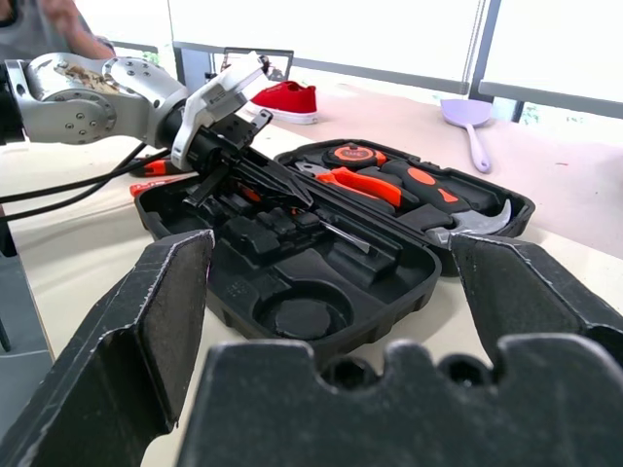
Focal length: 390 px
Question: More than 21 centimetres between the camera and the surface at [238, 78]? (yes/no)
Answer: Yes

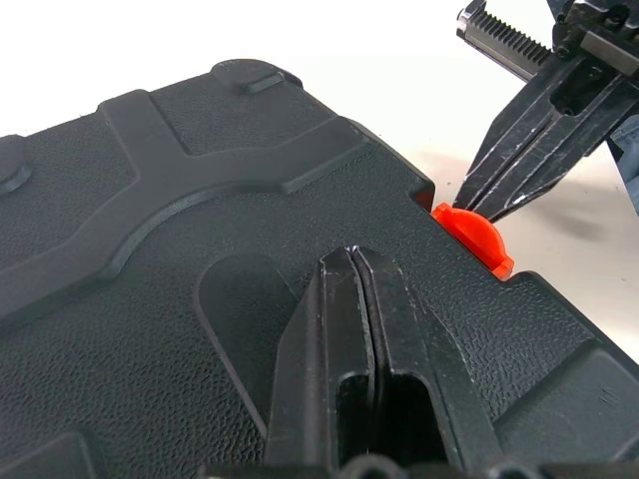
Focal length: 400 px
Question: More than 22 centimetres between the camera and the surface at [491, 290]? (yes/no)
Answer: No

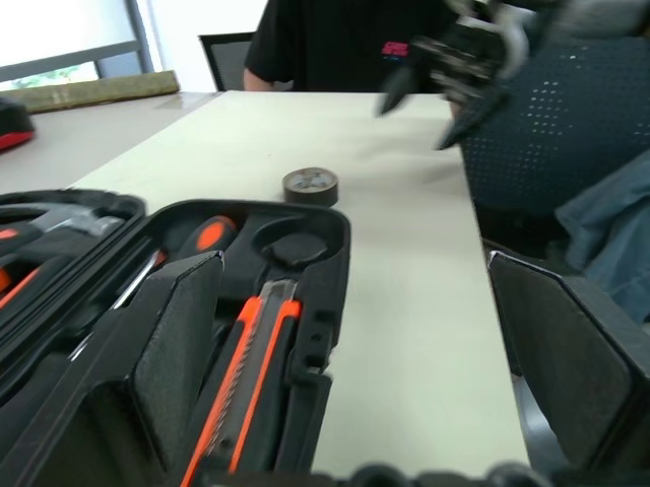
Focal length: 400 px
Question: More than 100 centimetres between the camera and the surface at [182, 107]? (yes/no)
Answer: No

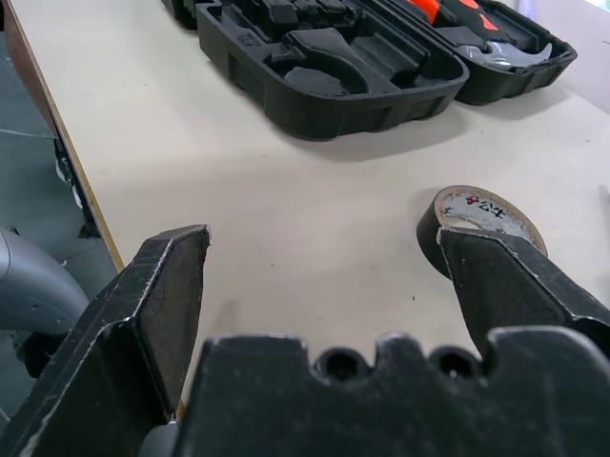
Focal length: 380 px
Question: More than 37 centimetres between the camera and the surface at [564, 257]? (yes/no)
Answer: No

